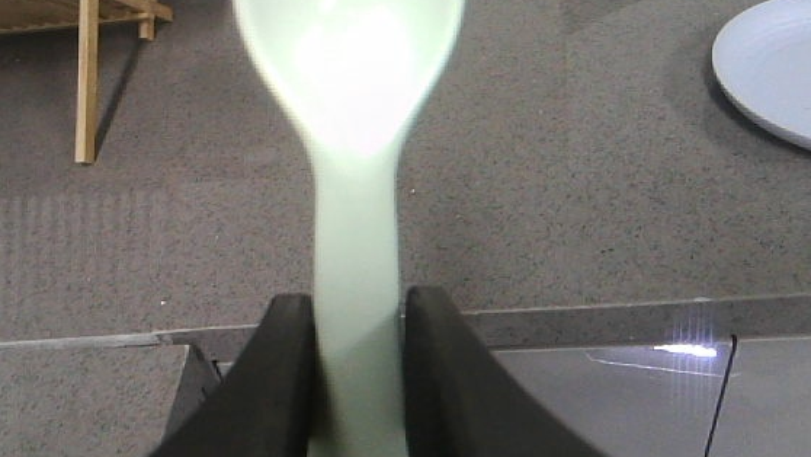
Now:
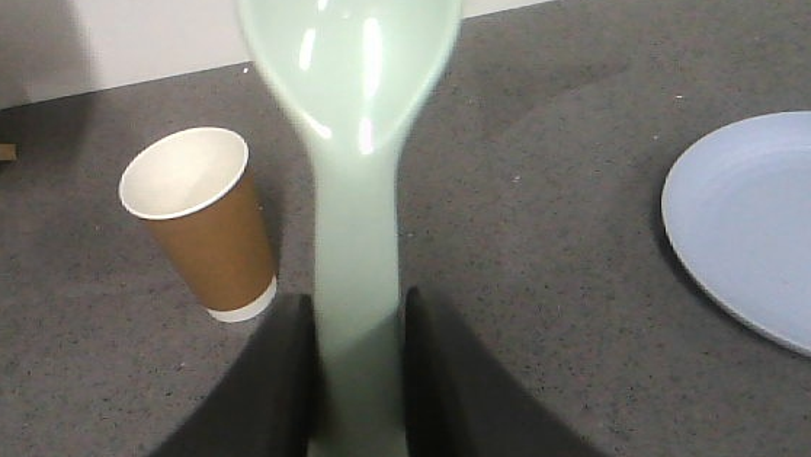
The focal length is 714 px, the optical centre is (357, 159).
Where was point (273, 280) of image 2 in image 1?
hidden
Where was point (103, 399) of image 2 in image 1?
[255, 171]
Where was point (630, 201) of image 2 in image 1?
[687, 57]
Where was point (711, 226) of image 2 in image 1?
[753, 71]
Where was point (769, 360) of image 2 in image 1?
[786, 159]
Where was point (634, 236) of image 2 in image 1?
[688, 80]
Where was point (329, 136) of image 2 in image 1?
moved
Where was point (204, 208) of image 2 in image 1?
hidden
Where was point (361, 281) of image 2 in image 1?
moved
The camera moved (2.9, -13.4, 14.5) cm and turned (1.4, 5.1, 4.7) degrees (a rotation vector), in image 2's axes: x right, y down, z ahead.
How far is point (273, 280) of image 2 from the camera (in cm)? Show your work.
Match in image 1: hidden, so can't triangulate
Depth ≈ 55.8 cm
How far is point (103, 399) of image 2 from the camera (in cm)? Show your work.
Match in image 1: (255, 171)
Lens distortion: small
With the camera's turn undone = (255, 171) rotated by (-1.4, -5.1, -4.7) degrees = (191, 200)
Disparity in y = 200 - 399 = -199 px
Pixels from centre = 200 - 159 = 41 px
Depth = (focal length · move down - pixels from centre · move ahead) / disparity = (714 · (-13.4) - 41 · 14.5) / (-199) = (-9567.6 - 594.5) / (-199) = -10162.1 / (-199) = 51.1 cm
